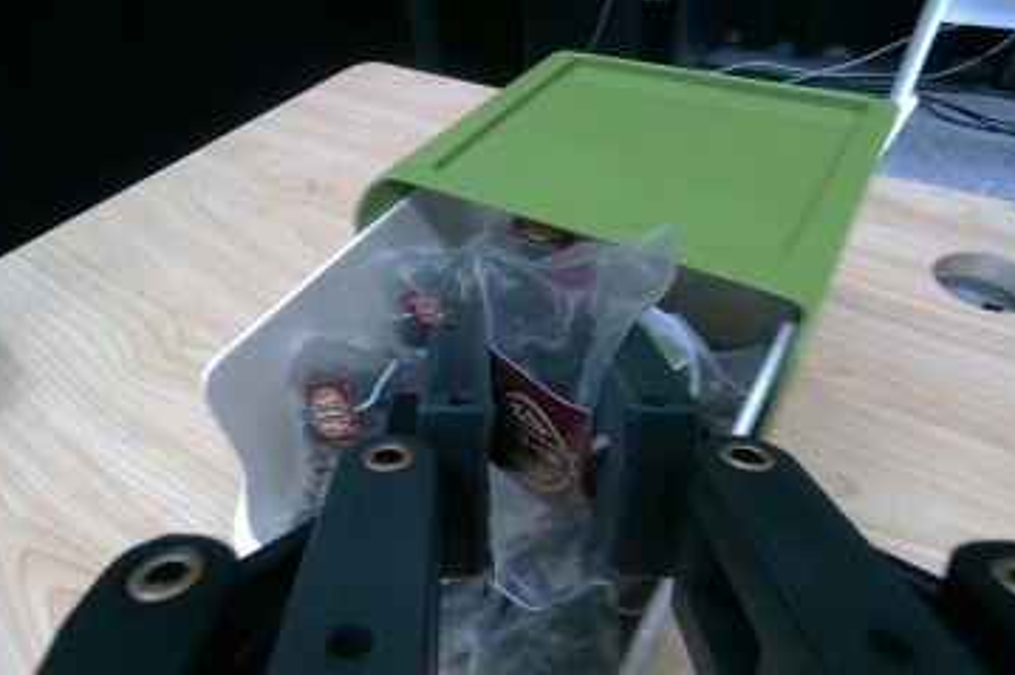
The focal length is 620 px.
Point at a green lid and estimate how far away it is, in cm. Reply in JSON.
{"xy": [665, 153], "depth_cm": 21.1}
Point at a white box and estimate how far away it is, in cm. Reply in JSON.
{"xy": [244, 385], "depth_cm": 18.9}
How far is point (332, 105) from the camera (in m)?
0.568
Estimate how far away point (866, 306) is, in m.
0.320
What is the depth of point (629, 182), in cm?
20.0
